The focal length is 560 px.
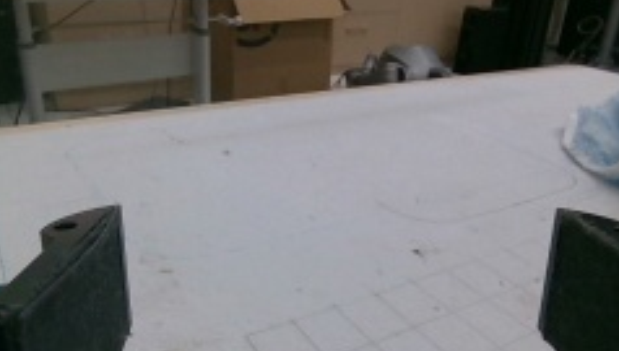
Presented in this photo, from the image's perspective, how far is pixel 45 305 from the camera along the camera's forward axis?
0.215ft

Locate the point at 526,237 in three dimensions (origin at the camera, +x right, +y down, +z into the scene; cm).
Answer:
(10.7, 3.1, 28.2)

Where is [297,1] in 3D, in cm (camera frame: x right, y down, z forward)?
(-5.0, -68.3, 226.6)

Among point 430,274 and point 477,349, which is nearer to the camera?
point 477,349

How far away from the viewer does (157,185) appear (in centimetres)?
31.0

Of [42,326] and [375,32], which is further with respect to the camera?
[375,32]

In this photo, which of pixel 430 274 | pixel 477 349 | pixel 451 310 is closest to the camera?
pixel 477 349

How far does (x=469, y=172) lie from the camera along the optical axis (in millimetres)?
360

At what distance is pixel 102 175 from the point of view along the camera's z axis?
1.049ft

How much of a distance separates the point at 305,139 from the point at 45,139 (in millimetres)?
176

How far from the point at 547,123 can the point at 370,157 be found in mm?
189

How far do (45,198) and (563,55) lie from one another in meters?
3.881

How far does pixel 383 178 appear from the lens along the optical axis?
34.2 cm

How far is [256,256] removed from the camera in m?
0.248

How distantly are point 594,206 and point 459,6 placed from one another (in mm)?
3054

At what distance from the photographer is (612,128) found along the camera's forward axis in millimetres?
420

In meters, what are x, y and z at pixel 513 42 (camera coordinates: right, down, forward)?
(0.571, -0.371, 1.641)

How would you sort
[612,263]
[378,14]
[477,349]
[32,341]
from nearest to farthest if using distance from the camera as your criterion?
[32,341]
[612,263]
[477,349]
[378,14]

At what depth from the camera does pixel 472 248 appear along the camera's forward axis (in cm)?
26.9

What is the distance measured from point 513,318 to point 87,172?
0.782 ft

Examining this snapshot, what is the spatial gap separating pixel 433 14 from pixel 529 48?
1.547 m

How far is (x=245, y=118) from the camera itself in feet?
1.424

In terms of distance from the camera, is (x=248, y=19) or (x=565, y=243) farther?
(x=248, y=19)
